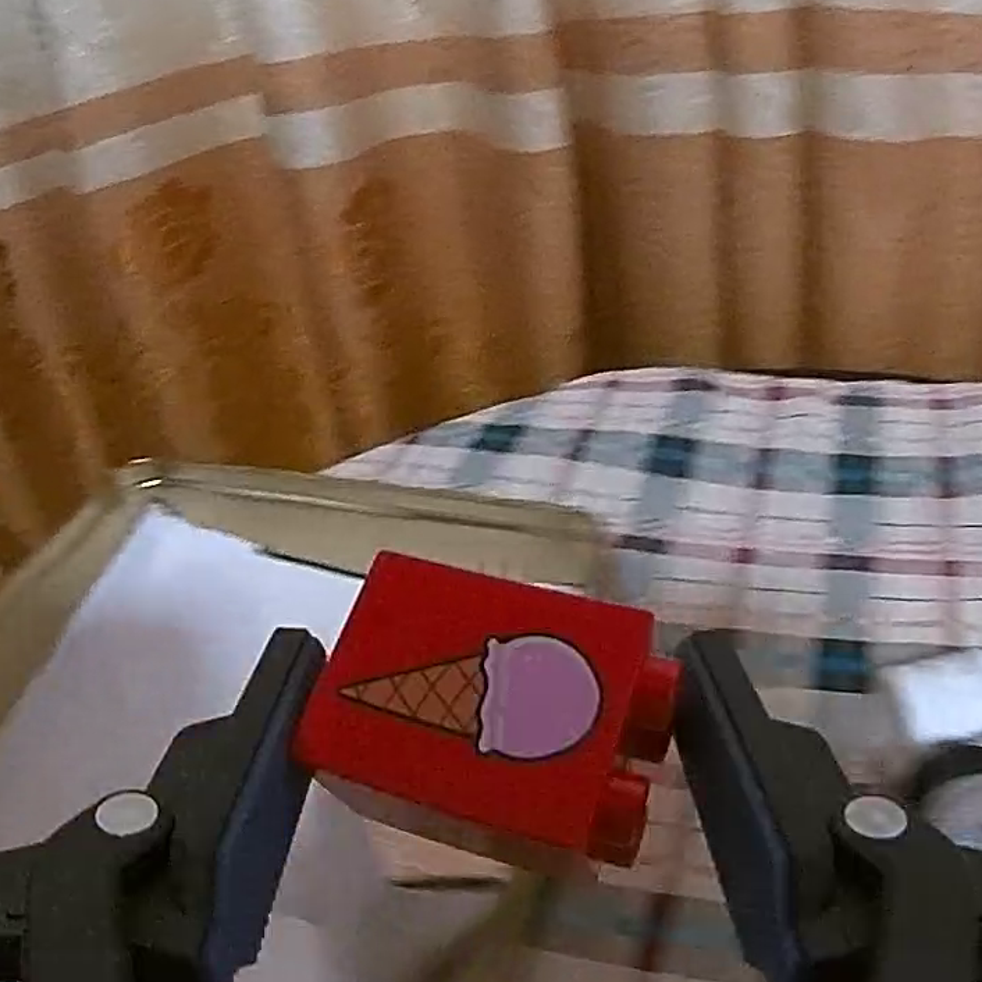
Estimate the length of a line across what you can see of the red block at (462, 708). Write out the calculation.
Physical size ≈ 4.4 cm
Edge pixels: (321, 675), (663, 755)
Apparent size = √((663 − 321)² + (755 − 675)²) = 351 px
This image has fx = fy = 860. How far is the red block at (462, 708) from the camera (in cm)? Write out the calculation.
Distance from the camera = focal length × physical size ÷ apparent size = 860 × 4.4 ÷ 351 = 10.8 cm
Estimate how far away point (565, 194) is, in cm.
46.7
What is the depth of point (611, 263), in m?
0.49
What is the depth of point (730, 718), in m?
0.09
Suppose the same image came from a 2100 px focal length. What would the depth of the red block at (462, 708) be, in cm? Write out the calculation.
Distance from the camera = focal length × physical size ÷ apparent size = 2100 × 4.4 ÷ 351 = 26.3 cm
